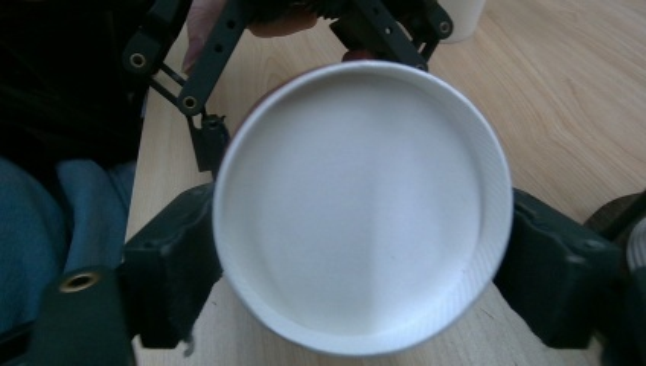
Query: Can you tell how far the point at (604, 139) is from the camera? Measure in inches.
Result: 8.6in
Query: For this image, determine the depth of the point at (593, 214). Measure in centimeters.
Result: 18.0cm
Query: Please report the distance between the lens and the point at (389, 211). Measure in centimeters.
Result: 7.8cm
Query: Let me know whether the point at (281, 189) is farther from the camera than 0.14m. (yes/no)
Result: no
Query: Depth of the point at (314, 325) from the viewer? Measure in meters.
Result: 0.075m
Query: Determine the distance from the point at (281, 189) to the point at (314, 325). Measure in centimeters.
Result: 3.2cm
